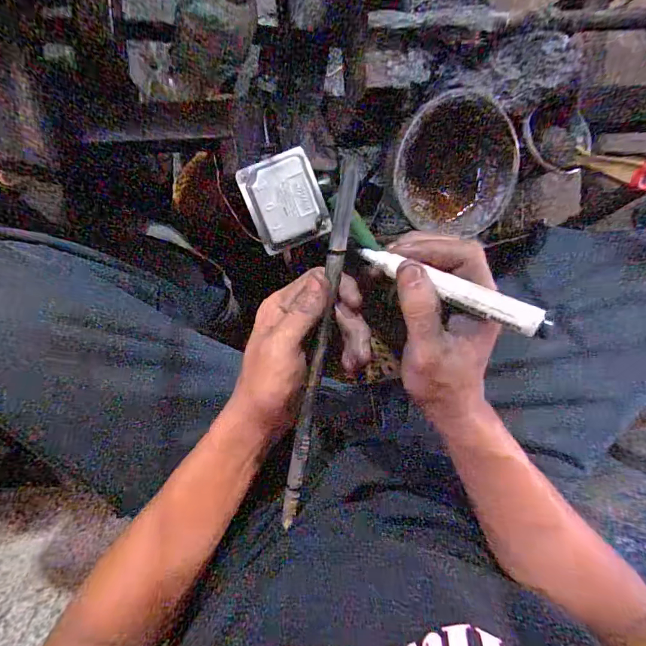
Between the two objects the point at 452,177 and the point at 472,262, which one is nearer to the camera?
the point at 472,262

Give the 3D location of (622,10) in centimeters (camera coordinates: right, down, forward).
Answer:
(25.8, -27.0, 35.5)

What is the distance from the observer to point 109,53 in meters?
0.46

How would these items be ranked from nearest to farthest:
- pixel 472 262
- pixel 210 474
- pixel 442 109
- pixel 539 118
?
pixel 472 262, pixel 210 474, pixel 442 109, pixel 539 118

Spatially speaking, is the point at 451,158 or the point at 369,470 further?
the point at 451,158

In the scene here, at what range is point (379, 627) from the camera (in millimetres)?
292

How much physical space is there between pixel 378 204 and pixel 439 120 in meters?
0.09

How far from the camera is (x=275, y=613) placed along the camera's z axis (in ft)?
0.96

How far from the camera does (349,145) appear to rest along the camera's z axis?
41.6 centimetres

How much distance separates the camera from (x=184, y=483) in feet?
1.02

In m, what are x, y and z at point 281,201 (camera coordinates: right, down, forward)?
(-0.039, -0.115, 0.390)

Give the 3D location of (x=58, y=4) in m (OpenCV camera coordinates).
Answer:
(-0.260, -0.314, 0.405)

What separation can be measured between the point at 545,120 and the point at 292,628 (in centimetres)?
49.7

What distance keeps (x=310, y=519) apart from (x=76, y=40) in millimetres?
527

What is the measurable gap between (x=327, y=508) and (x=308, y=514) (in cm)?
1.6

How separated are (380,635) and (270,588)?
8.4cm

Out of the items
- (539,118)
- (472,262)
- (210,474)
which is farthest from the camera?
(539,118)

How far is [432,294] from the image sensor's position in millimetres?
252

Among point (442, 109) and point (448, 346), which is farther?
point (442, 109)

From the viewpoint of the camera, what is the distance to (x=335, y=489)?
335 mm

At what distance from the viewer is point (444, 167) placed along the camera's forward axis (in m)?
0.40

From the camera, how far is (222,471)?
12.60 inches

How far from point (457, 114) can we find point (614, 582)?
0.40 meters
